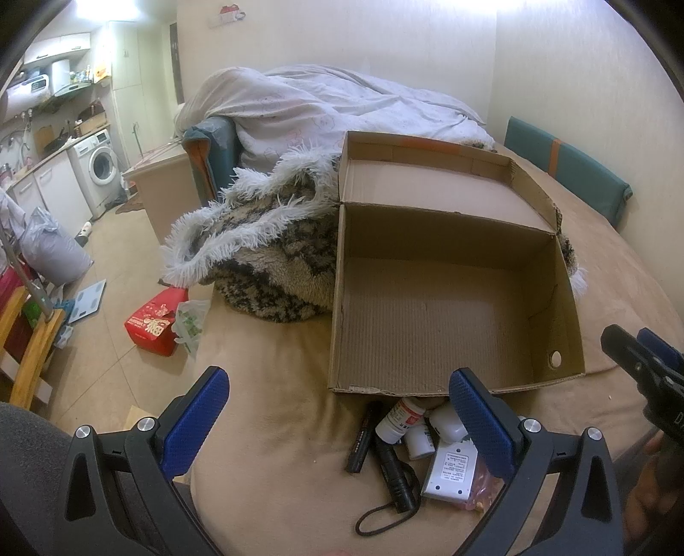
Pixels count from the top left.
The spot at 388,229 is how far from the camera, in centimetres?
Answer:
29.3
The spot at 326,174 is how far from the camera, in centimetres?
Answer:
31.8
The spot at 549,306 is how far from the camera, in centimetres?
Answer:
26.6
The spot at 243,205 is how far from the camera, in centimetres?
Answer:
38.3
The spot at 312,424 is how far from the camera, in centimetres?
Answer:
24.9
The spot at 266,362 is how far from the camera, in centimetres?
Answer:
30.0
